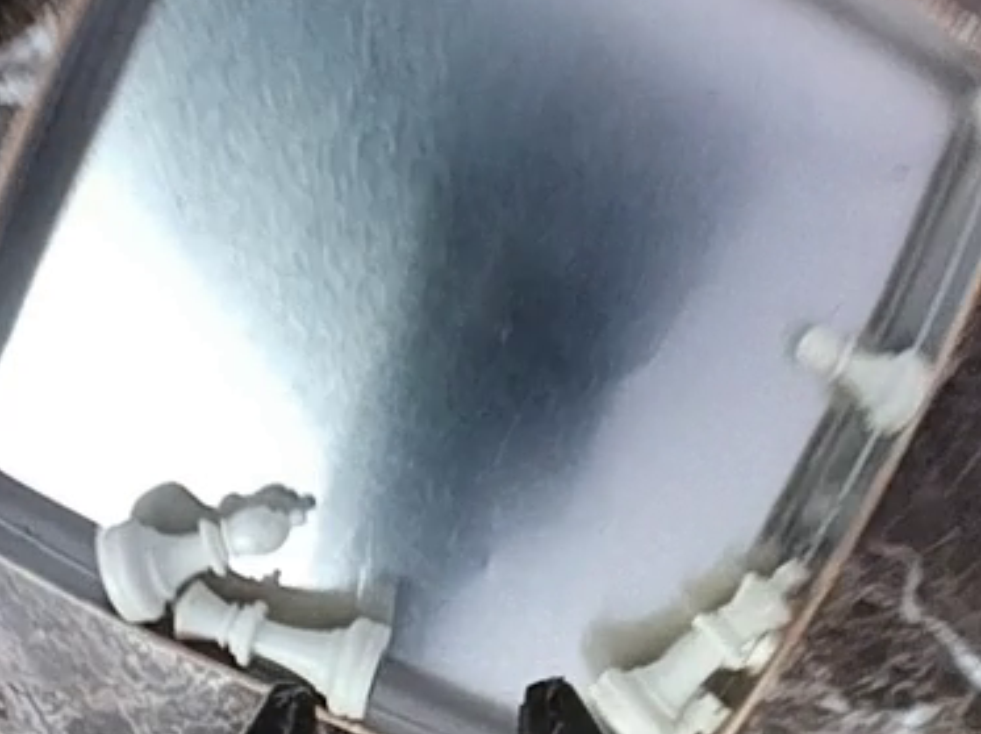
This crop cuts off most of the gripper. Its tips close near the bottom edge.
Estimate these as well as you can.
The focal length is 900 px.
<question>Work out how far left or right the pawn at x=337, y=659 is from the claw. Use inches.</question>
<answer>0.6 inches left</answer>
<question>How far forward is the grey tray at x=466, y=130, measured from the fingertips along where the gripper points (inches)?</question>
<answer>3.5 inches</answer>
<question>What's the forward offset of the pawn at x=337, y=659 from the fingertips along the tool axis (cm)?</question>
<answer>4.4 centimeters</answer>
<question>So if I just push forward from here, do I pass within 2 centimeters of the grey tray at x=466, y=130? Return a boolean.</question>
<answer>false</answer>
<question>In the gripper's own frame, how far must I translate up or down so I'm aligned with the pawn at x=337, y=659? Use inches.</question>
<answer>1.7 inches down</answer>
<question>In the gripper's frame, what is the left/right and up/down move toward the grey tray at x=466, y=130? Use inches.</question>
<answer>0.3 inches right, 1.6 inches up</answer>
